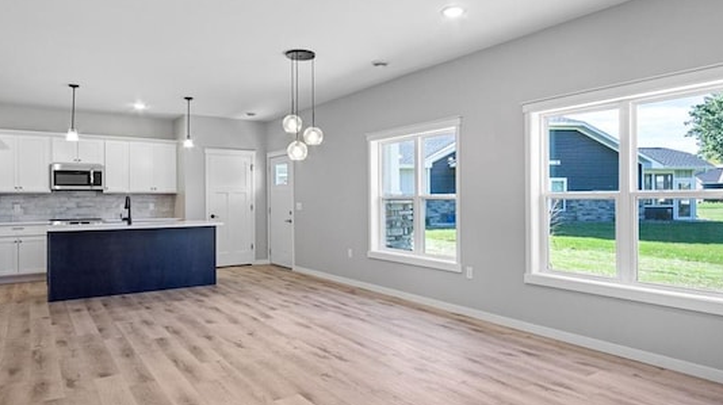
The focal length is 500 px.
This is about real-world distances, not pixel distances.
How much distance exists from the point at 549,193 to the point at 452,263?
4.22 feet

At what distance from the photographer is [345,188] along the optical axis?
6950 mm

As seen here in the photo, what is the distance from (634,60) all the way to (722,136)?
2.57 feet

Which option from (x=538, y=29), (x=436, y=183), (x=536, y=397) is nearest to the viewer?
(x=536, y=397)

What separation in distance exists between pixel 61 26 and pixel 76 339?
265 cm

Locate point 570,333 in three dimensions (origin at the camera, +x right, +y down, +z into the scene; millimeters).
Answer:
(1706, 1074, 4158)

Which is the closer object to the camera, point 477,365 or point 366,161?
point 477,365

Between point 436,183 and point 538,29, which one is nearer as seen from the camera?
point 538,29

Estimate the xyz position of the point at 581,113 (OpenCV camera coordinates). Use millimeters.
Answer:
(1826, -744, 4229)

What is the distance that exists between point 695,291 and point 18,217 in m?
8.52

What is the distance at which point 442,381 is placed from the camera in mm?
3273

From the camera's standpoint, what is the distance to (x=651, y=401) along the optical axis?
298 centimetres

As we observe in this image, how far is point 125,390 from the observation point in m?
3.05

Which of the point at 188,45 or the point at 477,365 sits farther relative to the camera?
the point at 188,45

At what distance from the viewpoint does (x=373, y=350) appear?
393 cm

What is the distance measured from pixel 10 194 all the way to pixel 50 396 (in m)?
5.76

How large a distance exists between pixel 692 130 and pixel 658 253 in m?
0.91

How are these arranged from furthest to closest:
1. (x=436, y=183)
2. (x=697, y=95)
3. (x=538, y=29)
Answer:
(x=436, y=183), (x=538, y=29), (x=697, y=95)

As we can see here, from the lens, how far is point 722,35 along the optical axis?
10.8 ft

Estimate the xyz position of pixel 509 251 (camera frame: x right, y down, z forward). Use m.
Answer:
(1.37, 0.45, 4.67)

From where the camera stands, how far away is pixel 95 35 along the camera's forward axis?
4.30 m

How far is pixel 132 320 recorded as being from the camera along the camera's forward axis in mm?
4824

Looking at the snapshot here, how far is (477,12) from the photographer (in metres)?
3.94
